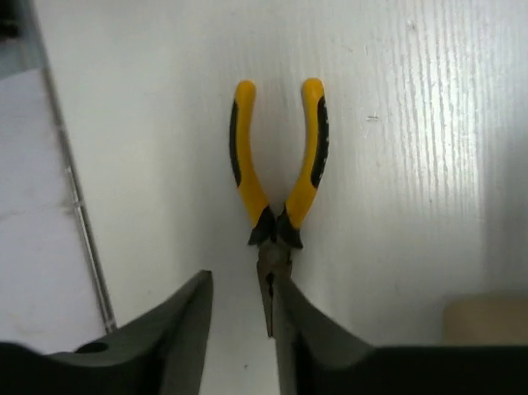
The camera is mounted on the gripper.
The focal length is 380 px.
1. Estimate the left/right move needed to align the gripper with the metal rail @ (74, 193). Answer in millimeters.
126 mm to the left, approximately.
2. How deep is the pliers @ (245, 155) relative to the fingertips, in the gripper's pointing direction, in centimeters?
Approx. 9.7 cm.
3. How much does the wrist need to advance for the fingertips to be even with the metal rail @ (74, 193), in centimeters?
Looks like 11.2 cm.
